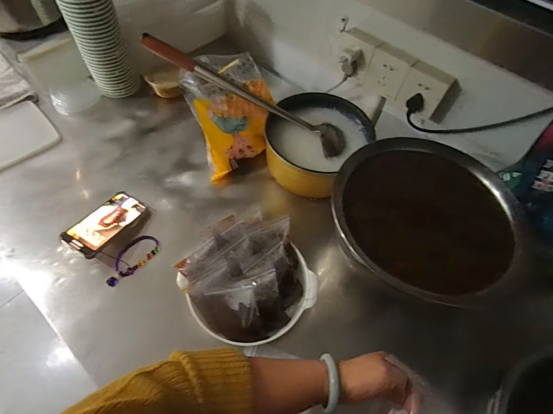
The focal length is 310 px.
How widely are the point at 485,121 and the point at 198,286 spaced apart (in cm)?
64.9

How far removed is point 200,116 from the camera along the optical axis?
0.643 metres

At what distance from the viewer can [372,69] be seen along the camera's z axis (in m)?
0.730

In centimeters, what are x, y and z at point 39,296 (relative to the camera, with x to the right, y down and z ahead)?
(-43.1, 16.4, 53.9)

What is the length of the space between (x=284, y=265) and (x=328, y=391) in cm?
25.1

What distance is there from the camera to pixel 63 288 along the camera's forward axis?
1.801 ft

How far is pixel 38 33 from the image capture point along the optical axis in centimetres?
75.2

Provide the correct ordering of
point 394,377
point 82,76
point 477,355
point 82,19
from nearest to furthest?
point 394,377 < point 477,355 < point 82,19 < point 82,76

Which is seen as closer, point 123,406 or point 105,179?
point 123,406

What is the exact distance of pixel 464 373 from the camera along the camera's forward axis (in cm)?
60.1

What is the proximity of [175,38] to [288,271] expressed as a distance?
757 mm

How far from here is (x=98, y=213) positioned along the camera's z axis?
0.612 m

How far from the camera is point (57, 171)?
2.280 feet

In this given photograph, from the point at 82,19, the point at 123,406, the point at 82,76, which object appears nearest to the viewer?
the point at 123,406

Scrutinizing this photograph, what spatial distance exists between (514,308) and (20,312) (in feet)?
5.155

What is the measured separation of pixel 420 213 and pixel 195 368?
0.507 metres

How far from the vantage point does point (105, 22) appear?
2.328 feet

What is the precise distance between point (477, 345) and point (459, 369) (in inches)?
2.25

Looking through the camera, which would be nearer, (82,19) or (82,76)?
(82,19)

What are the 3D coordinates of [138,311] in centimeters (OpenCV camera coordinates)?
(-25.1, 18.9, 54.4)

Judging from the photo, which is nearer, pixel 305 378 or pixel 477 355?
pixel 305 378

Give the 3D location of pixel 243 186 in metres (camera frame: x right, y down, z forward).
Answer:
(-0.078, -0.046, 0.721)

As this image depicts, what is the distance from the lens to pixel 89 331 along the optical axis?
509mm
